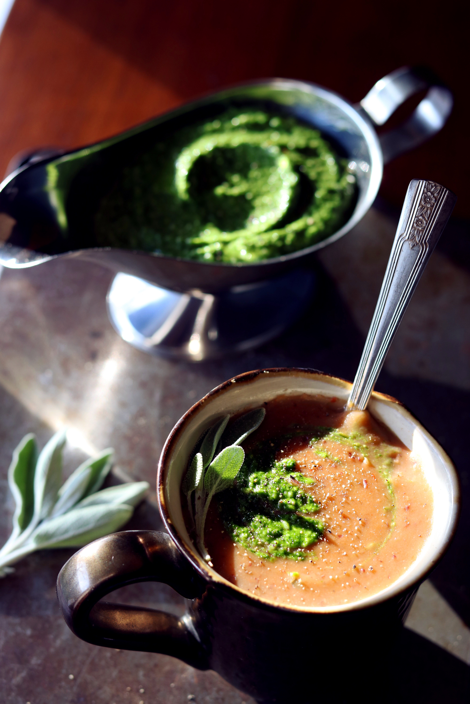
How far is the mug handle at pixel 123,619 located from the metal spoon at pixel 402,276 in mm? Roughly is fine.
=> 157mm
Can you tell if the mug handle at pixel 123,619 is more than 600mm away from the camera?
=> no
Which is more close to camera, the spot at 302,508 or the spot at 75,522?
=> the spot at 302,508
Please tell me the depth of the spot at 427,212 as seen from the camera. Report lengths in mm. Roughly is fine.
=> 315mm
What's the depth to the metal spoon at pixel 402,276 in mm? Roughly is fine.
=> 323mm
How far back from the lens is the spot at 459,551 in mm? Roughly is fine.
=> 422mm
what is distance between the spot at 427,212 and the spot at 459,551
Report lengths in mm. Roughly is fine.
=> 180mm
